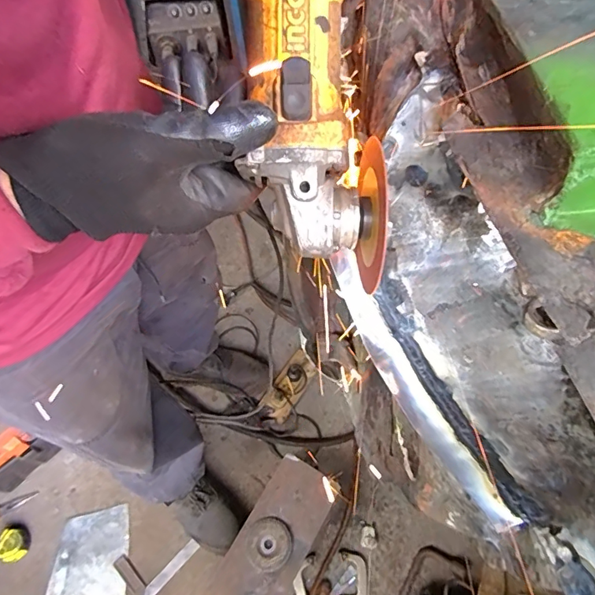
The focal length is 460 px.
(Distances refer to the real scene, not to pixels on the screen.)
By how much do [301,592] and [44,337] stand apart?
2.740 feet

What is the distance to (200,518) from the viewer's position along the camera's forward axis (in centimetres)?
104.5

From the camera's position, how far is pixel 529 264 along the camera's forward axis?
20.1cm

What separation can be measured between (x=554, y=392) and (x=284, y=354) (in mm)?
1058

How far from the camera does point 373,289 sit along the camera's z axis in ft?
0.97

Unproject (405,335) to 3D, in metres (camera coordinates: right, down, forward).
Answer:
(0.075, 0.026, 0.320)

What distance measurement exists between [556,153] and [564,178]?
0.57 inches

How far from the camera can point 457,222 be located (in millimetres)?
345

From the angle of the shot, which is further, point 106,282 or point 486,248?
point 106,282

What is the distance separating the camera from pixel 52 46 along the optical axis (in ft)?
0.78

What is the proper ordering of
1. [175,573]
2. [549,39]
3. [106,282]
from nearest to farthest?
[549,39] → [106,282] → [175,573]

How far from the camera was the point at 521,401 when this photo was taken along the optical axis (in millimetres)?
281

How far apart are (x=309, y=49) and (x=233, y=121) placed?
6.6 cm

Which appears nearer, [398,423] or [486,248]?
[486,248]

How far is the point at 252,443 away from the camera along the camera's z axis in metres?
1.19

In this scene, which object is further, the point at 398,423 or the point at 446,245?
the point at 398,423

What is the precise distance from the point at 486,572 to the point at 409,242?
92.5 cm

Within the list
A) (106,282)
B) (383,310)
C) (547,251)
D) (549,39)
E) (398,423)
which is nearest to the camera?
(547,251)

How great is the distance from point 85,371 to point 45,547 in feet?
2.66

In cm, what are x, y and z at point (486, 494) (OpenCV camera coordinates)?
(9.0, 9.4, 22.3)

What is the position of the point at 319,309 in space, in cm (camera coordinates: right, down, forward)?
(3.0, 1.5, 60.6)

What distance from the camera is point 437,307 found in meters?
0.33

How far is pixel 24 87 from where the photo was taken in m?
0.24
